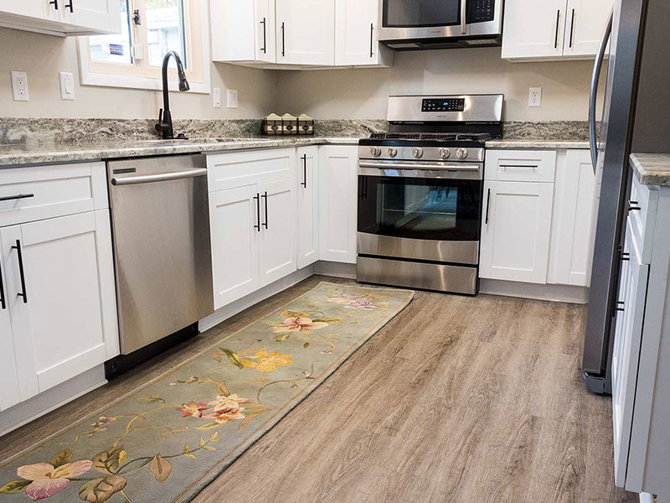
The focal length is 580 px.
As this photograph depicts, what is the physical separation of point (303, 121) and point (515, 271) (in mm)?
1839

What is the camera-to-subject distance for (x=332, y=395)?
7.37 ft

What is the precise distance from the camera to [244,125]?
4.06 m

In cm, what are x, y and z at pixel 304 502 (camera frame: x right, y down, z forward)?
(-8, 69, 160)

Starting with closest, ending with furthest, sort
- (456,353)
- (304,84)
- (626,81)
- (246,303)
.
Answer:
(626,81), (456,353), (246,303), (304,84)

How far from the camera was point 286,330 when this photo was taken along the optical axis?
9.54 ft

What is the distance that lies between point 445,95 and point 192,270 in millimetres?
2180

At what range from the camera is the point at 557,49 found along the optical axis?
3340 mm

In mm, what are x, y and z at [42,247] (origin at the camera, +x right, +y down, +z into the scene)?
(-978, -13, 1943)

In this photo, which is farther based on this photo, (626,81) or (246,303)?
(246,303)

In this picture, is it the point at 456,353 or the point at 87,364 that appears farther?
the point at 456,353

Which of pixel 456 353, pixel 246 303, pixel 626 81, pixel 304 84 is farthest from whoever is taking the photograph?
pixel 304 84

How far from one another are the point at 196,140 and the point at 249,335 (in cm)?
108

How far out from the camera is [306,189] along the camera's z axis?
3.70 meters

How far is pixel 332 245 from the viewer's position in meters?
3.90

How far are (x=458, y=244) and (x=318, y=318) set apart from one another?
3.34 ft

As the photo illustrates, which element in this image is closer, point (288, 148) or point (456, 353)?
point (456, 353)

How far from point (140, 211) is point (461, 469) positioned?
1528mm

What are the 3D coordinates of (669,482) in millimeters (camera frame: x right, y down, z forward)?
(826, 570, 1432)

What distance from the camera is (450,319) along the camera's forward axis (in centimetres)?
311

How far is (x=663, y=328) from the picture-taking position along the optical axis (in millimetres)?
1364

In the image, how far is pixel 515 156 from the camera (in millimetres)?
3310

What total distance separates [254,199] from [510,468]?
6.19 ft
